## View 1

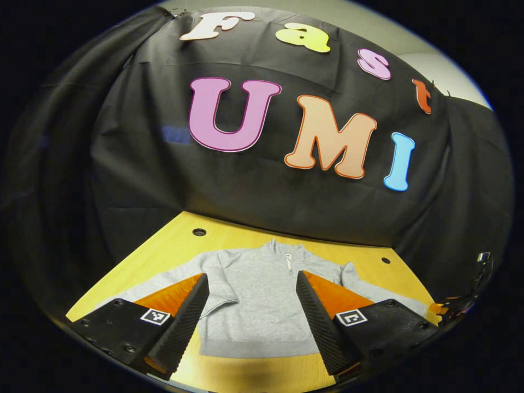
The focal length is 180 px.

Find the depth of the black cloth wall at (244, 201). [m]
about 0.669 meters
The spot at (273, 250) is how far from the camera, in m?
about 0.576 meters
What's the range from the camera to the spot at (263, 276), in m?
about 0.459 meters
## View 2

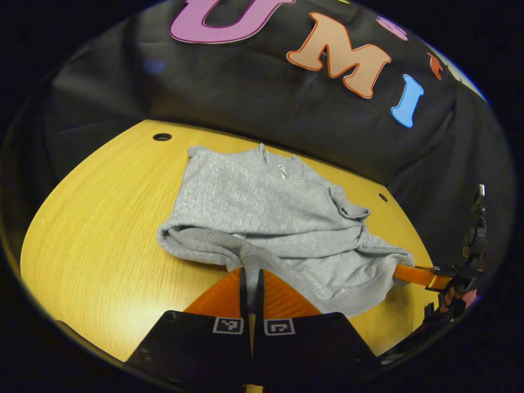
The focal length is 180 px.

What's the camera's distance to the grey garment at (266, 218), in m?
about 0.255 meters
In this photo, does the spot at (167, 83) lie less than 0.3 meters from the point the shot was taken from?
no
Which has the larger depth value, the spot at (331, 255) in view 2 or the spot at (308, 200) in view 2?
the spot at (308, 200) in view 2
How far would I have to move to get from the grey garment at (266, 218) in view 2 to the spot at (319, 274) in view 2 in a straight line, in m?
about 0.128 meters
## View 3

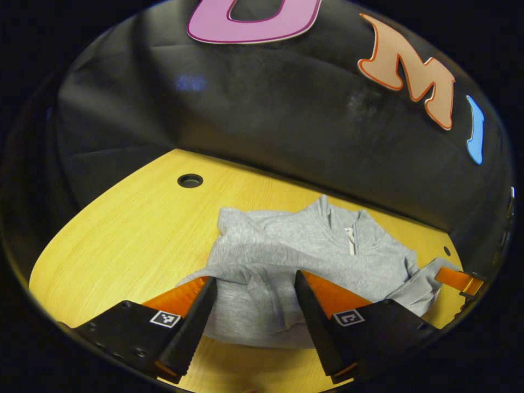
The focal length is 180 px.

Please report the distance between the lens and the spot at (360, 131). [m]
about 0.299 meters
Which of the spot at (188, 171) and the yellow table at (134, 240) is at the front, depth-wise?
the yellow table at (134, 240)
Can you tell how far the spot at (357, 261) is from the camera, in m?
about 0.231 meters
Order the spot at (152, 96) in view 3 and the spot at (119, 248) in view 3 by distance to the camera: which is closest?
the spot at (119, 248) in view 3
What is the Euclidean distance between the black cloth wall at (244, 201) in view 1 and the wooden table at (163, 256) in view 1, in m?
about 0.374 meters
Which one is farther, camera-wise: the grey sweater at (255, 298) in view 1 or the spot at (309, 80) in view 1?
the spot at (309, 80) in view 1
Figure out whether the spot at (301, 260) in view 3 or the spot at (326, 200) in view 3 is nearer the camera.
the spot at (301, 260) in view 3
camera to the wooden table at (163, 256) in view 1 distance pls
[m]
about 0.432 meters
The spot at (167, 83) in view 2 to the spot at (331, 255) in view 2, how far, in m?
about 0.631 meters
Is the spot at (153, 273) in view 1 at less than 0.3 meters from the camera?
no
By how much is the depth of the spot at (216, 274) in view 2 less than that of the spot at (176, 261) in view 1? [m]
0.234 meters
